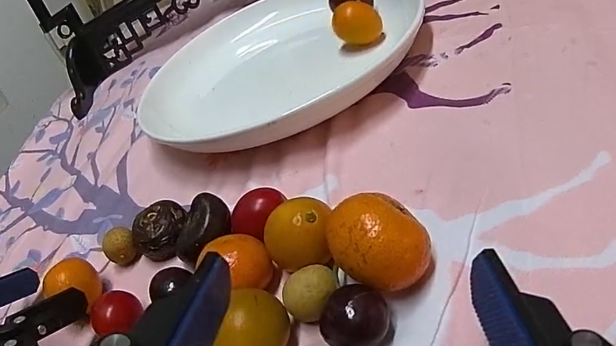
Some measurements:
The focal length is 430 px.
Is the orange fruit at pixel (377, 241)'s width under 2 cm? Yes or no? No
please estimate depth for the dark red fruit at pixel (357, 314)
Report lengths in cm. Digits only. 15.3
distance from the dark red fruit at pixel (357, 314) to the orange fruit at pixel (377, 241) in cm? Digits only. 2.9
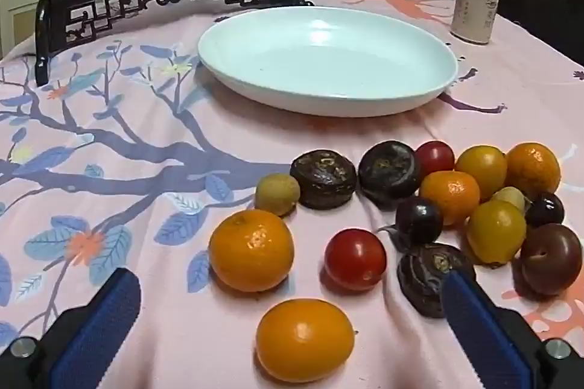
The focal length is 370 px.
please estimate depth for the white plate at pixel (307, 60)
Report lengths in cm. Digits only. 37.9
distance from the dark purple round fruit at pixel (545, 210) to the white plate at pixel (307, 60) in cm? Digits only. 27.2
